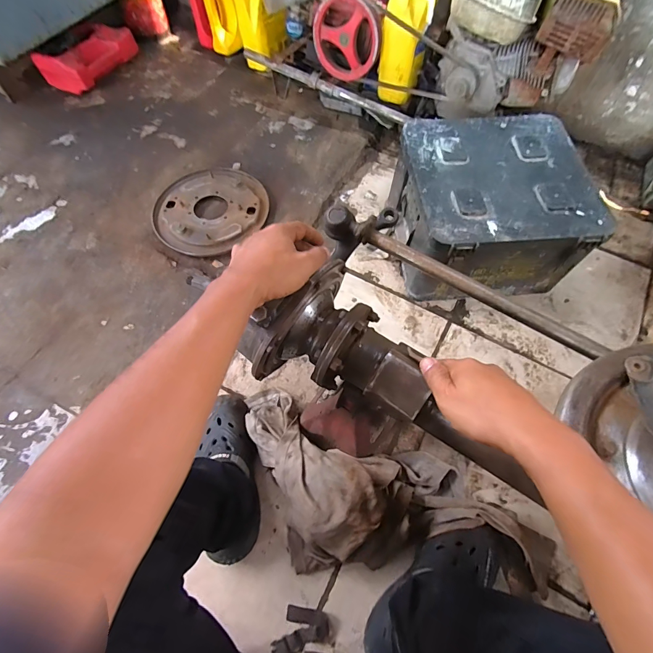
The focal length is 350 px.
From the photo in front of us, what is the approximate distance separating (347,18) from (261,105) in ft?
1.184

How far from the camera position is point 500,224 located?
679mm

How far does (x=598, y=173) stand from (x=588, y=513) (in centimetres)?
116.2

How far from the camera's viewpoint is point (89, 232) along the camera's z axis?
896 millimetres

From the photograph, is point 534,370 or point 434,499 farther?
point 534,370

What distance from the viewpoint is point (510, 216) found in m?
0.688

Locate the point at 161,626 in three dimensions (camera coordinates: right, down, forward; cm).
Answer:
(-13.0, 23.6, 27.4)

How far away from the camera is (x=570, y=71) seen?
2.618ft

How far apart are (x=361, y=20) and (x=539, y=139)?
19.71 inches

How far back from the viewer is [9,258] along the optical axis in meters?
0.838

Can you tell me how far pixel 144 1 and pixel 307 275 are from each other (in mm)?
1282

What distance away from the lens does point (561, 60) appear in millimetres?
789

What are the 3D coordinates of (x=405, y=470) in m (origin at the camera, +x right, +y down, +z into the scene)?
(0.149, 0.272, 0.660)

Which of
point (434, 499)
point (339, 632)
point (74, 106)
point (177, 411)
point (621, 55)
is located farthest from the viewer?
point (74, 106)

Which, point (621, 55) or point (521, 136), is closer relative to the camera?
point (521, 136)

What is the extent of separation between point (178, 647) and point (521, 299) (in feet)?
2.914

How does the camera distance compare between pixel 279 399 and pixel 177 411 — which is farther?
pixel 279 399

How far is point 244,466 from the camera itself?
0.612m

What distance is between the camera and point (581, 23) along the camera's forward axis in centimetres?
68.1

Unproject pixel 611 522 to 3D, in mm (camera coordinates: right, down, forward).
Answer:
(178, 122, 218)

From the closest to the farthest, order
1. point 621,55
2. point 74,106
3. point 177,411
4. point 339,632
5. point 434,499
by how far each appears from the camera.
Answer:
point 177,411
point 339,632
point 434,499
point 621,55
point 74,106

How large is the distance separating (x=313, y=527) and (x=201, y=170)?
93.4 cm

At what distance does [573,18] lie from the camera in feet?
2.241
